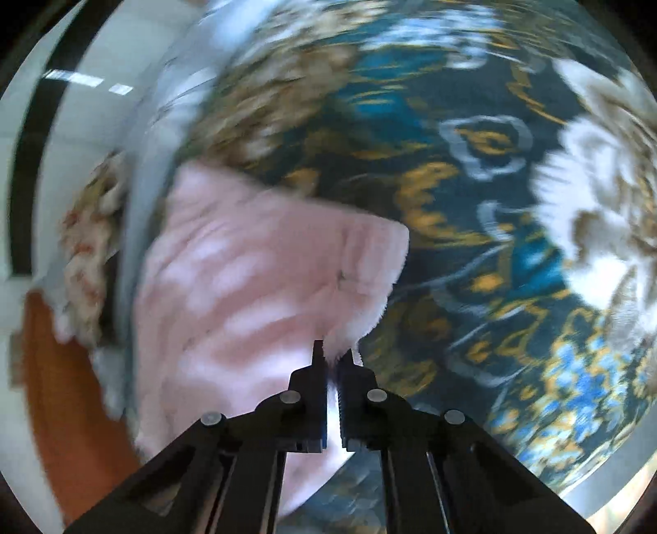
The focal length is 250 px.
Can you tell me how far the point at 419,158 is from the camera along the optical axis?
0.146m

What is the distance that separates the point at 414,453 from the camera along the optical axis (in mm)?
52

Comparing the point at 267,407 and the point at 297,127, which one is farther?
the point at 297,127

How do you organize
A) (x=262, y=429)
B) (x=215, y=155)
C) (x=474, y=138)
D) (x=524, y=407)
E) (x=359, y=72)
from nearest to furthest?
(x=262, y=429) → (x=524, y=407) → (x=474, y=138) → (x=359, y=72) → (x=215, y=155)

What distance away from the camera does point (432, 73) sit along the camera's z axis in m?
0.137

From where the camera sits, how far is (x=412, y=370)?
142 mm

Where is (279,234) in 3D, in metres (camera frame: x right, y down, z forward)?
(-0.036, -0.032, 0.186)

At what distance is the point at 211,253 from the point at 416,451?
0.221 metres

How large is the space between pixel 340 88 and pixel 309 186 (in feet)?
0.339

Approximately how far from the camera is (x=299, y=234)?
17.6cm

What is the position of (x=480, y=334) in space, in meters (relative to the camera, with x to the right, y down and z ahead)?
(0.088, 0.033, 0.122)

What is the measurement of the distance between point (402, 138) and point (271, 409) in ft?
0.580

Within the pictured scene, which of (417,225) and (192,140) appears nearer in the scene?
(417,225)

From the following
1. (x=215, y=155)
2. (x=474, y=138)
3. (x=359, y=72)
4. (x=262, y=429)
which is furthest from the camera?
(x=215, y=155)

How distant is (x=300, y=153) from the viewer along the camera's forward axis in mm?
203

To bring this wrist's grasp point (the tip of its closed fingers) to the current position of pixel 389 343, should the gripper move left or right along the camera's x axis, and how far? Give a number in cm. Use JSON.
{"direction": "right", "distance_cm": 3.8}

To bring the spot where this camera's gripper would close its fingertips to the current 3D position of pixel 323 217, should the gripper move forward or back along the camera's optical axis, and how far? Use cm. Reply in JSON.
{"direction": "forward", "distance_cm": 3.9}

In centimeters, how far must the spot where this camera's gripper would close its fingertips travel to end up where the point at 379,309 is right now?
3.3

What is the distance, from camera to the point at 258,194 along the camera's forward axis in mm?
209

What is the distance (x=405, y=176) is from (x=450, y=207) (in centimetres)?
3.7

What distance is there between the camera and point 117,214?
1.433ft

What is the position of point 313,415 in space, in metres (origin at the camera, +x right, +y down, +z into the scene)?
(-0.004, 0.046, 0.075)

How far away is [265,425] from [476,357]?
0.391 ft

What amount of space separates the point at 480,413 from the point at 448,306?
72 millimetres

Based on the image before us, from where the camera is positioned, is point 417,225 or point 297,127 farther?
point 297,127

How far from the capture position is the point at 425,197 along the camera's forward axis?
0.144 meters

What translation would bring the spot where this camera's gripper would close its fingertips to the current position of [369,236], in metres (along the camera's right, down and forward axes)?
(0.024, -0.060, 0.015)
